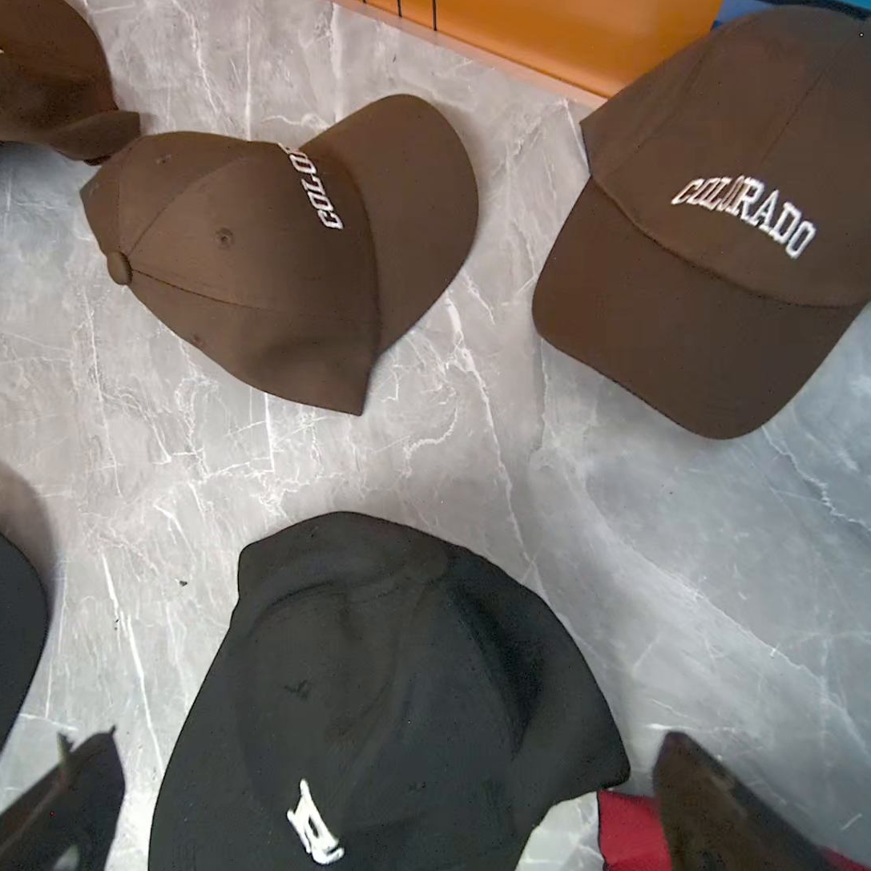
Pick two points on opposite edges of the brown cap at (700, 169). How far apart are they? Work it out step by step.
Actual size ≈ 18.9 cm
Opposite edges: (610, 99), (868, 300)
Apparent size = sqrt((868 - 610)^2 + (300 - 99)^2) = 327 px
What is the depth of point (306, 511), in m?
0.321
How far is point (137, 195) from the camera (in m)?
0.286
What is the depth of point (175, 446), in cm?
34.4
